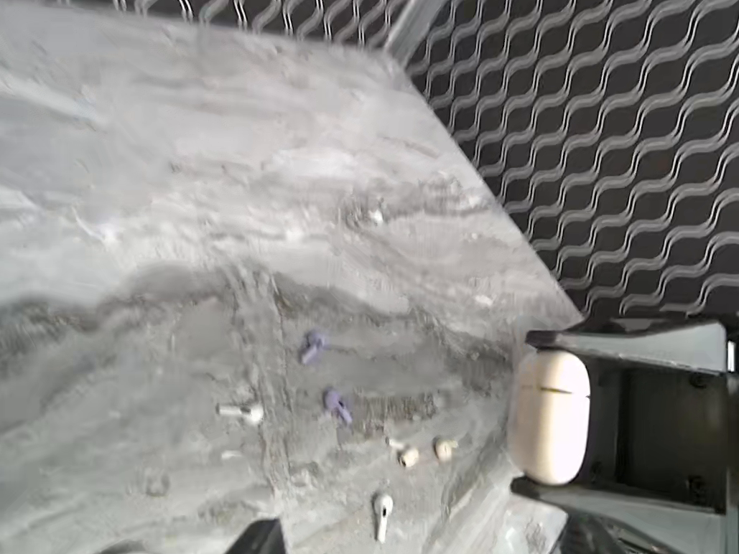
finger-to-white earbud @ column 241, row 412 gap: 31.9 cm.
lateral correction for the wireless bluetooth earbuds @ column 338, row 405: Left.
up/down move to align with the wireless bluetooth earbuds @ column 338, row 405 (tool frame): 20.4 cm down.
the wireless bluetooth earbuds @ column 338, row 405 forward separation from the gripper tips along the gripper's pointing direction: 27.3 cm.
